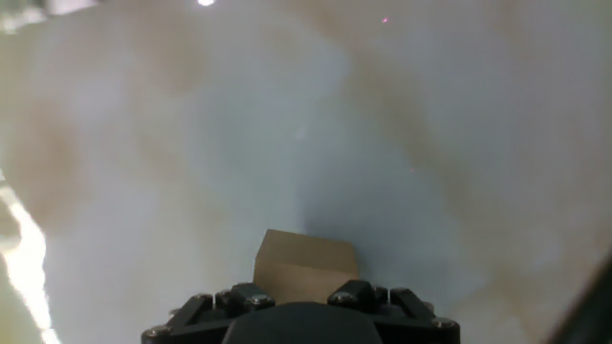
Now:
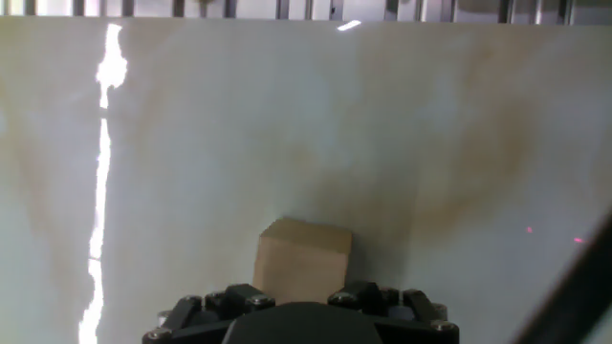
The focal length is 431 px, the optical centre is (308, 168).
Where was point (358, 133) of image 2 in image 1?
out of view
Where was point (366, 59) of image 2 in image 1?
out of view
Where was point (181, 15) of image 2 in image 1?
out of view
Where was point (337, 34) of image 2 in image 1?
out of view
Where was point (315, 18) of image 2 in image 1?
out of view
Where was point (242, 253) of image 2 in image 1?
out of view
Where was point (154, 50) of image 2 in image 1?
out of view
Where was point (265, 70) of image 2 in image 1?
out of view
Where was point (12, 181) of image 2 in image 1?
out of view
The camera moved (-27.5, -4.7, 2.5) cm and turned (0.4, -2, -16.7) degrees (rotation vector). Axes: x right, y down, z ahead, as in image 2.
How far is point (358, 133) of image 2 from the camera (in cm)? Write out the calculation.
Same point in image 1: out of view, so can't triangulate
Depth by eye ≈ 32.2 cm
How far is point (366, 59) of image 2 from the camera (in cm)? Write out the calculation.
Same point in image 1: out of view, so can't triangulate
Depth by eye ≈ 31.7 cm
